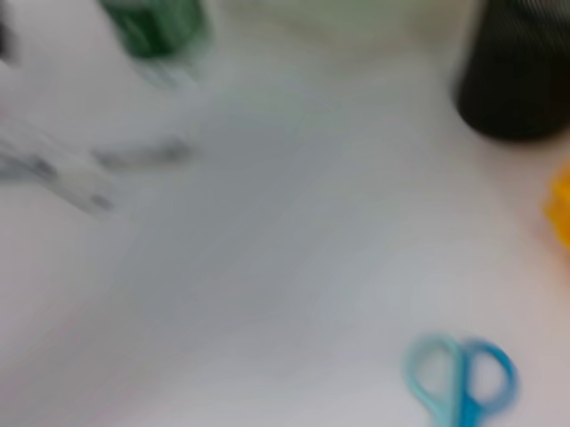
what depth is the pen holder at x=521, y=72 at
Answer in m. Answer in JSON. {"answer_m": 0.285}
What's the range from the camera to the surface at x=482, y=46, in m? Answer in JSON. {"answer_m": 0.301}
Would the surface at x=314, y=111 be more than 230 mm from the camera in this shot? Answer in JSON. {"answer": true}
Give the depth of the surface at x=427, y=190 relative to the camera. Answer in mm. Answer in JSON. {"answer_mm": 328}
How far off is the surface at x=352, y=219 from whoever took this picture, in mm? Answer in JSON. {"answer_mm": 325}
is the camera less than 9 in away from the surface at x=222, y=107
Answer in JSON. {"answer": false}
